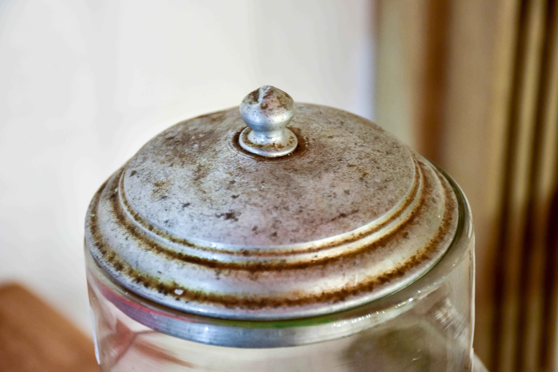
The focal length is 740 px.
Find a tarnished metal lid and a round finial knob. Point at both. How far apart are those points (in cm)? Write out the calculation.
Tarnished metal lid: at (272, 214), depth ≈ 26.8 cm
Round finial knob: at (268, 122), depth ≈ 28.9 cm
Gap in the image plane ≈ 3.5 cm
Depth gap = 28.9 − 26.8 = 2.1 cm
Distance = √(gap in the image plane² + depth gap²) = √(3.5² + 2.1²) = 4.1 cm
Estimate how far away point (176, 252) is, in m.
0.268
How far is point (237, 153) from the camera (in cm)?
29.5
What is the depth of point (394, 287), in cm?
26.4
